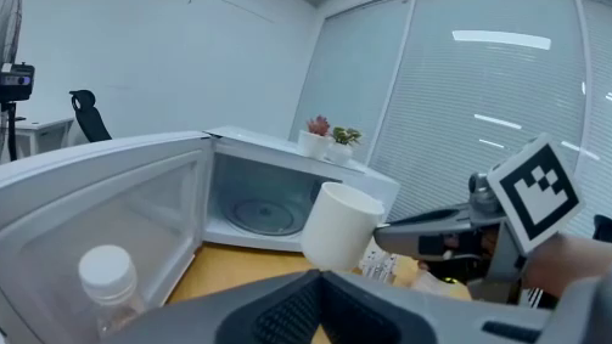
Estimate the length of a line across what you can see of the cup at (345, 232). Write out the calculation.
Physical size ≈ 7.3 cm
Edges: (309, 216), (368, 242)
Size in the image = √((368 - 309)² + (242 - 216)²) = 64 px
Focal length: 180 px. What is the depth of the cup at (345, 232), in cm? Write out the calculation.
Depth = focal length × physical size / size in the image = 180 × 7.3 / 64 = 20.5 cm
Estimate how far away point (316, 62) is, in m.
1.818
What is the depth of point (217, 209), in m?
0.438
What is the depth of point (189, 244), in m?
0.288
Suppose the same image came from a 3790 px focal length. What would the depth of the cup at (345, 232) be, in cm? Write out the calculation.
Depth = focal length × physical size / size in the image = 3790 × 7.3 / 64 = 432.3 cm
